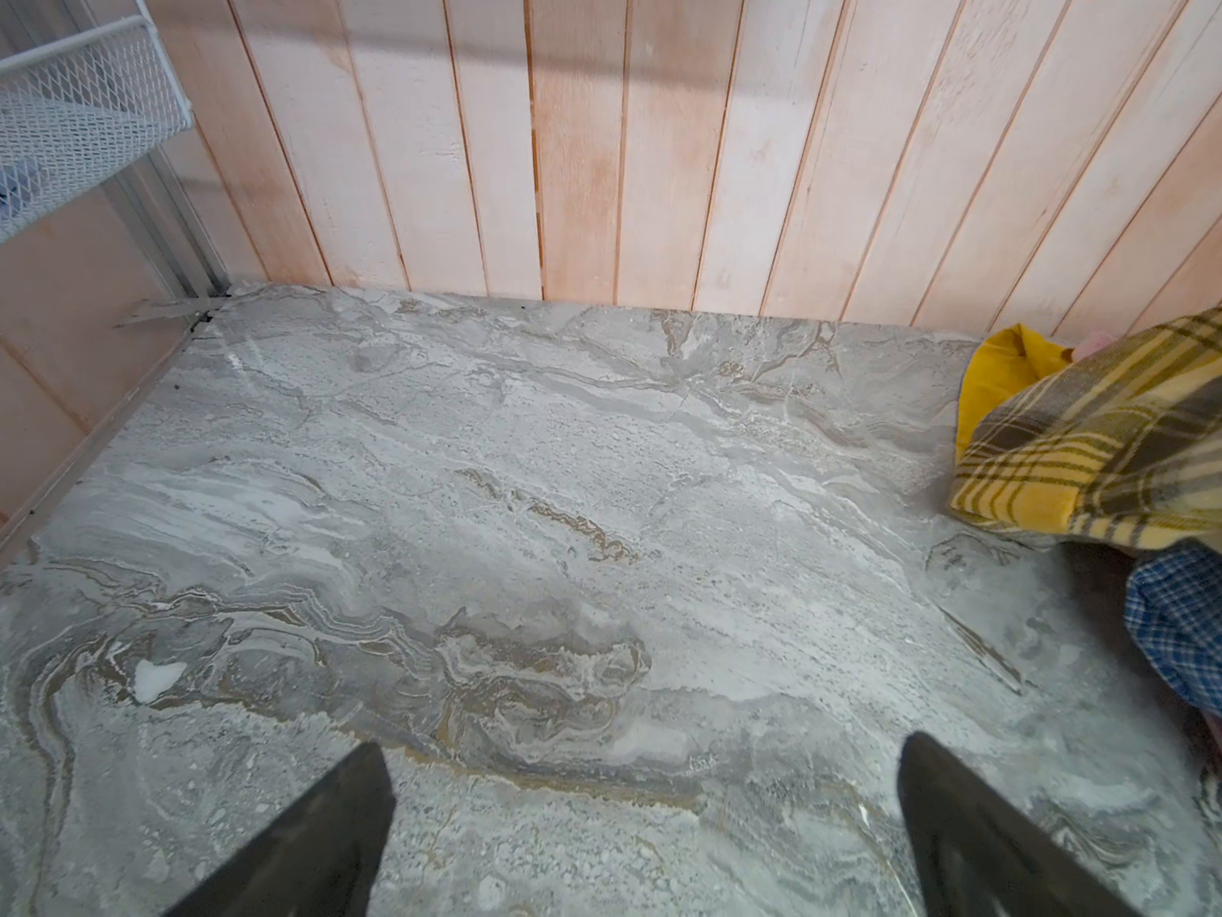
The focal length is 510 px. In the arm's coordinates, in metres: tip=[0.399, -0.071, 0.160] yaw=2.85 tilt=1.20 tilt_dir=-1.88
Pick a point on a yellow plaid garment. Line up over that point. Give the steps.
Yellow plaid garment: pixel (1215, 431)
Where the gripper would land: (614, 872)
Offset right in the image ≈ 0.233 m
Offset up in the image ≈ 0.122 m
Image right, in the arm's axes = (cos(yaw), sin(yaw)) = (cos(2.85), sin(2.85)) = (-0.958, 0.287)
Image up, in the arm's axes = (-sin(yaw), cos(yaw)) = (-0.287, -0.958)
Move = offset right × image right + offset up × image up = 0.233 × (-0.958, 0.287) + 0.122 × (-0.287, -0.958) = (-0.258, -0.050) m
Goal = tip + move = (0.399, -0.071) + (-0.258, -0.050) = (0.141, -0.121) m
Length of the move = √((-0.258)² + (-0.050)²) = 0.263 m
Lined up already (within 0.02 m)? 0.263 ≥ 0.02, so no
